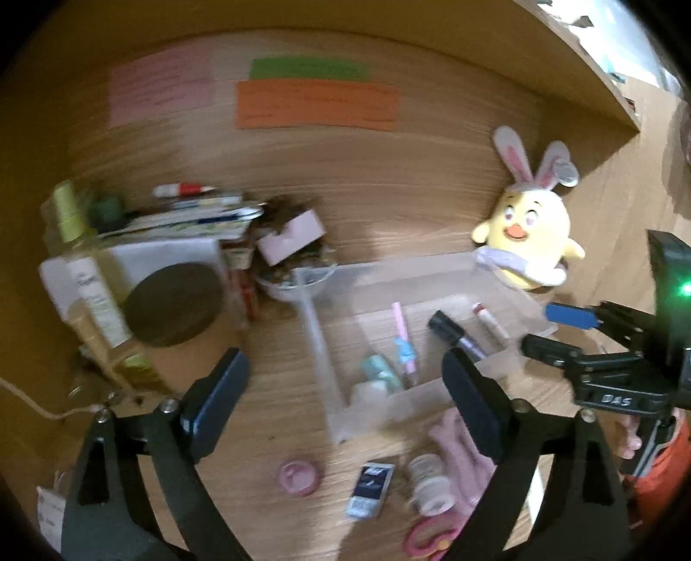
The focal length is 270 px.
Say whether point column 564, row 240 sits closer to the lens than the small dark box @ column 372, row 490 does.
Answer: No.
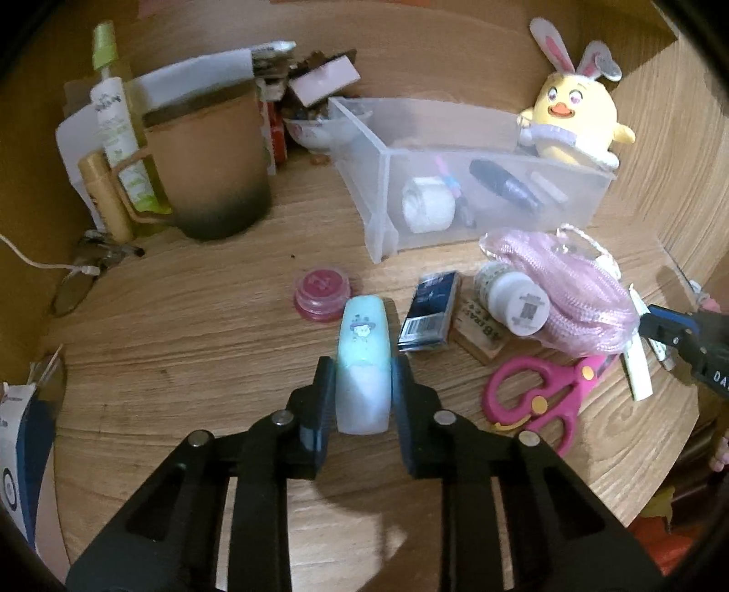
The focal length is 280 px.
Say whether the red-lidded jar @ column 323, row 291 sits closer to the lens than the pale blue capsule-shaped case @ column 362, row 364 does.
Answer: No.
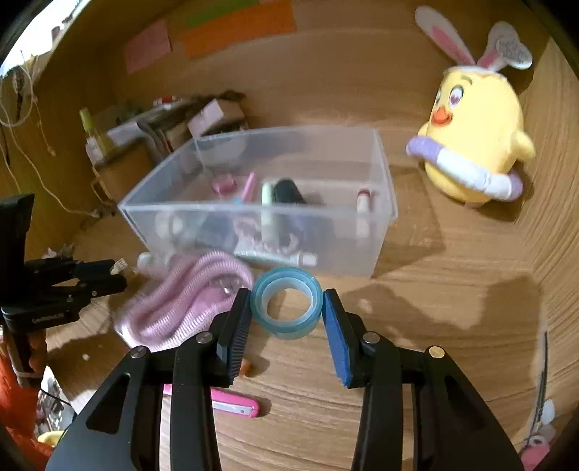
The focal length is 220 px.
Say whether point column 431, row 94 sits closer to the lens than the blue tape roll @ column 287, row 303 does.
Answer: No.
